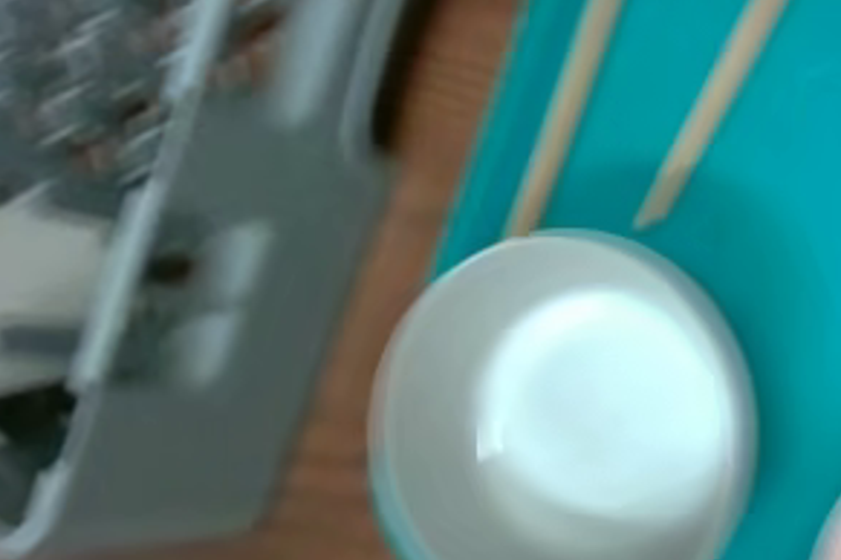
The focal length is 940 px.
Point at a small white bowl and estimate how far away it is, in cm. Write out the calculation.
Location: (565, 391)
Edges: (371, 432), (752, 432)
Size in the image = 752 - 371 = 381 px
Physical size ~ 11.9 cm
Depth = focal length * physical size / size in the image = 940 * 11.9 / 381 = 29.4 cm
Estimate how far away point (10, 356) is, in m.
0.33
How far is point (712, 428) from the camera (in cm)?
29.8
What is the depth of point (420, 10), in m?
0.35
